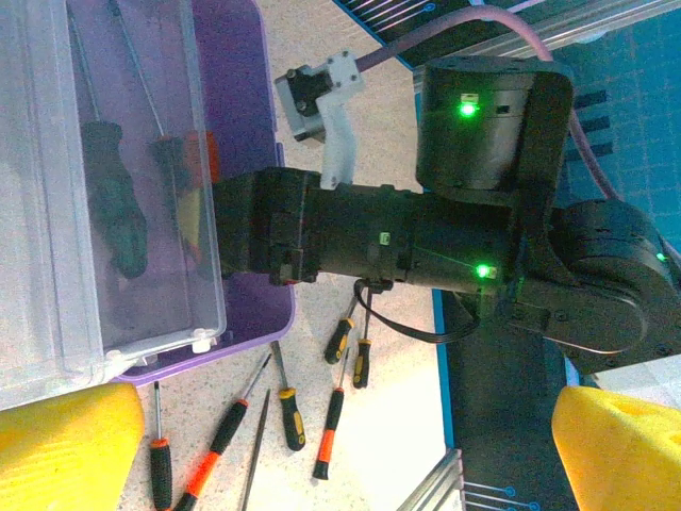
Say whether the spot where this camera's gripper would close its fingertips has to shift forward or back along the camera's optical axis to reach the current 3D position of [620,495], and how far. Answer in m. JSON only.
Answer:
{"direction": "back", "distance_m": 0.022}

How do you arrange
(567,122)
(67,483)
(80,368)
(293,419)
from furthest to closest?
(293,419) → (567,122) → (80,368) → (67,483)

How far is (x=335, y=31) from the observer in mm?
559

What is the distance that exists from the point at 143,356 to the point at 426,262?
0.149m

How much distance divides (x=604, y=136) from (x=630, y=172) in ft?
0.231

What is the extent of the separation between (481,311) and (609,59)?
65.1 cm

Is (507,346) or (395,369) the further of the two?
(507,346)

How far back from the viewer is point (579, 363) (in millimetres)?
215

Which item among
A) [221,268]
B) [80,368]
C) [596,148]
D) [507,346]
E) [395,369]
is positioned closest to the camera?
[80,368]

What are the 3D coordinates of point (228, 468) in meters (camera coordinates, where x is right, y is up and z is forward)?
(-0.094, -0.178, 0.343)

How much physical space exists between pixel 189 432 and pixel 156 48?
10.55 inches

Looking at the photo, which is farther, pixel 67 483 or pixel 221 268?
pixel 221 268

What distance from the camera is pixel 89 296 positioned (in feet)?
0.473

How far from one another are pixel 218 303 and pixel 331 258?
6.8cm

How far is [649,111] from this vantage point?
626mm

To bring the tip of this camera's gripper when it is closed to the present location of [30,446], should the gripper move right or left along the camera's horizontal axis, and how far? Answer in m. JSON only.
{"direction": "left", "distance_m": 0.050}

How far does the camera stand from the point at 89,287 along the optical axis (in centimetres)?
14.5

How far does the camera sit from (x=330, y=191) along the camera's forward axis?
23.9 cm

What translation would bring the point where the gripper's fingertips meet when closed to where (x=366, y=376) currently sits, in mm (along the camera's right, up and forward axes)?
(31, -114, 414)

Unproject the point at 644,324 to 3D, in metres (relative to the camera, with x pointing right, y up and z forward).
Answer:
(0.132, -0.030, 0.178)

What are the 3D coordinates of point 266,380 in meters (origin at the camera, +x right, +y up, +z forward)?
(-0.070, -0.118, 0.389)

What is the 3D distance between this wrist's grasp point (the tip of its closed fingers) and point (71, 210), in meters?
0.119

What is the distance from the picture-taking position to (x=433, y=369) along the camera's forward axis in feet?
2.366

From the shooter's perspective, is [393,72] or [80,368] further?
[393,72]

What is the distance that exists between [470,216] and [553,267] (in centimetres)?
4.9

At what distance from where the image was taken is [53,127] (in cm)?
14.4

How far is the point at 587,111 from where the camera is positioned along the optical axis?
67.2cm
